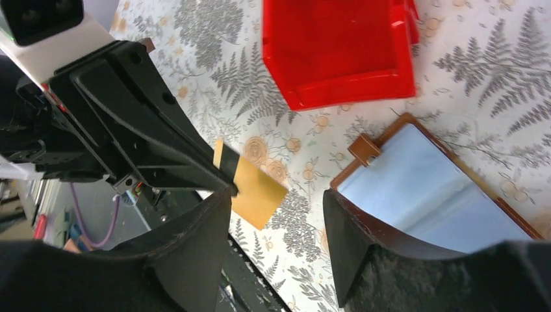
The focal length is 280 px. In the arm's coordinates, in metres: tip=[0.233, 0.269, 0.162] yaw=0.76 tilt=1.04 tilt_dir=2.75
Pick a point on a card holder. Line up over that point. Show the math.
Card holder: pixel (406, 180)
Spot straight below the gripper: (362, 182)
Error right in the picture: about 0.037 m
Error up in the picture: about 0.002 m
Picture right, in the arm's axes = (cos(yaw), sin(yaw)) = (cos(0.76), sin(0.76)) = (0.725, 0.689)
Picture up, in the arm's axes = (-sin(yaw), cos(yaw)) = (-0.689, 0.725)
Move = error right * picture right + error up * picture up = 0.037 * (0.725, 0.689) + 0.002 * (-0.689, 0.725) = (0.025, 0.027) m
New position = tip + move = (0.233, 0.269) + (0.025, 0.027) = (0.258, 0.296) m
Distance to move = sqrt(0.025^2 + 0.027^2) = 0.037 m
Lined up before moving (within 0.02 m)? 0.037 >= 0.02, so no
